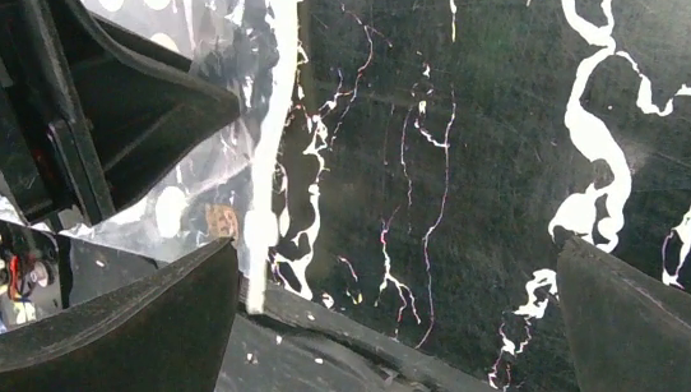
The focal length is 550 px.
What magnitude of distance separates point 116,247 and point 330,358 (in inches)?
7.05

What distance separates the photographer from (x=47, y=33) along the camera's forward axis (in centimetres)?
16.7

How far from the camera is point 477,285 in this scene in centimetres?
21.1

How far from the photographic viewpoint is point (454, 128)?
20.2cm

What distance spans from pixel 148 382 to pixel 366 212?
0.476 ft

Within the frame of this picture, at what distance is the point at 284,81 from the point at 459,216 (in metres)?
0.10

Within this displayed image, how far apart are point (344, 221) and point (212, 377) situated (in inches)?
4.74

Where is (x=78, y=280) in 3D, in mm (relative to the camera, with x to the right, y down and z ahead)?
(-193, 61, 425)

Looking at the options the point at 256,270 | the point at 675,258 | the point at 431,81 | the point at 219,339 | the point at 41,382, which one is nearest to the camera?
the point at 41,382

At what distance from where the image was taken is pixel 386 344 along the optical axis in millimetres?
248

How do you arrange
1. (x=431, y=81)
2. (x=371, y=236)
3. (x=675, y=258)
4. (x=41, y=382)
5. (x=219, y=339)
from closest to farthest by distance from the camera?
(x=41, y=382), (x=219, y=339), (x=675, y=258), (x=431, y=81), (x=371, y=236)

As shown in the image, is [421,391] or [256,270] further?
[256,270]

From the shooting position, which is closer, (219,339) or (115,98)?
(219,339)

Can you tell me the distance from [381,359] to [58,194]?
5.81 inches

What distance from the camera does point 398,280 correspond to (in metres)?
0.23

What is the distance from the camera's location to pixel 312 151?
249mm

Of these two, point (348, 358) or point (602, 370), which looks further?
point (348, 358)

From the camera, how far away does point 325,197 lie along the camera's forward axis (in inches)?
9.84

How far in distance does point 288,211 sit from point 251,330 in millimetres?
82

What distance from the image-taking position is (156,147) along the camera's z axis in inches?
9.32

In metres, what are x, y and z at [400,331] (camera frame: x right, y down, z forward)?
(0.025, 0.059, 0.241)

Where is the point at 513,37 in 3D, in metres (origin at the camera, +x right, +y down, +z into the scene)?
(0.057, -0.053, 0.180)

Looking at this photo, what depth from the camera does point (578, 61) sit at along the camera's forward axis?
0.17 m
